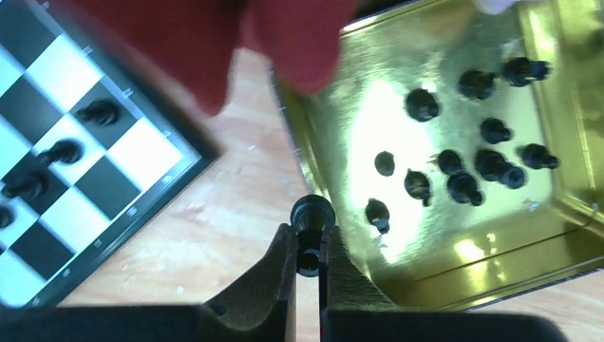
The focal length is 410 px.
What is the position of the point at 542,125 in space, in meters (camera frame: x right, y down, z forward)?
(0.153, -0.029, 0.249)

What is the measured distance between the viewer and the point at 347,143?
0.259 metres

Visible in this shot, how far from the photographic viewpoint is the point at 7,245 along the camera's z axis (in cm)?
27.2

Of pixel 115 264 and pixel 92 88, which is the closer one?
pixel 92 88

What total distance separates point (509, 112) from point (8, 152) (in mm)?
310

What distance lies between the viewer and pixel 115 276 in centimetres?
29.1

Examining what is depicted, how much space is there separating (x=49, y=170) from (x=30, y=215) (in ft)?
0.109

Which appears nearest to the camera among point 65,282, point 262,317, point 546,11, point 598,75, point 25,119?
point 262,317

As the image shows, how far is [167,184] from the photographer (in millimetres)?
258

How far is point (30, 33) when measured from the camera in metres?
0.244

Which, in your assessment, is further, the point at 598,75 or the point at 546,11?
the point at 546,11

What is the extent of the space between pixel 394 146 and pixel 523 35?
0.102 metres

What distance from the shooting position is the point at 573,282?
272mm

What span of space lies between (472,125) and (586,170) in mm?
83

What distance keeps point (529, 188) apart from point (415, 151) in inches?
3.19

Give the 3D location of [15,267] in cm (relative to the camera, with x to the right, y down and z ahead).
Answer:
(-18.5, 6.3, 27.5)

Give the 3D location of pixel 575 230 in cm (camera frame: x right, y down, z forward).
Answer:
(18.1, 3.9, 25.4)

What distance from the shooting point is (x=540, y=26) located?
236 millimetres

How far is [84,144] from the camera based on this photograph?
255mm

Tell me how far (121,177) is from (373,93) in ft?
0.537

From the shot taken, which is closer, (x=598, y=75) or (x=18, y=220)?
(x=598, y=75)

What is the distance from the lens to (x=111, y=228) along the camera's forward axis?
0.873 feet

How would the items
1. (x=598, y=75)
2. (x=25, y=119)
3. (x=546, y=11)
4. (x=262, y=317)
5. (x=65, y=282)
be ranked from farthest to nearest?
(x=65, y=282)
(x=25, y=119)
(x=546, y=11)
(x=598, y=75)
(x=262, y=317)
